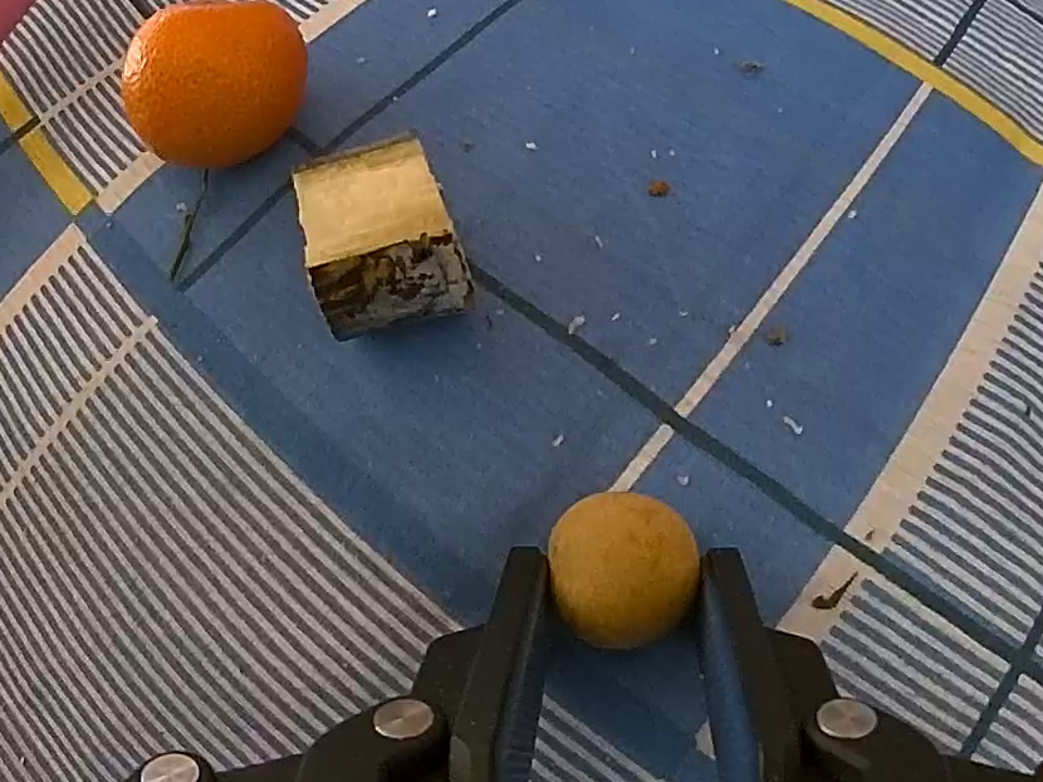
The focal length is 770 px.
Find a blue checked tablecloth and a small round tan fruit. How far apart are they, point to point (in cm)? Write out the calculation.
Blue checked tablecloth: pixel (1015, 306), depth ≈ 14.6 cm
Small round tan fruit: pixel (626, 585), depth ≈ 10.8 cm
Difference across the image ≈ 9.3 cm
Depth difference = 14.6 - 10.8 = 3.8 cm
Distance = √(difference across the image² + depth difference²) = √(9.3² + 3.8²) = 10.0 cm
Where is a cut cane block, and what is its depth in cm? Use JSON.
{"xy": [381, 233], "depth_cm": 11.7}
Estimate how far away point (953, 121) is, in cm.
16.5
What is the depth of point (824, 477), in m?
0.132
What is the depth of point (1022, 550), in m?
0.126
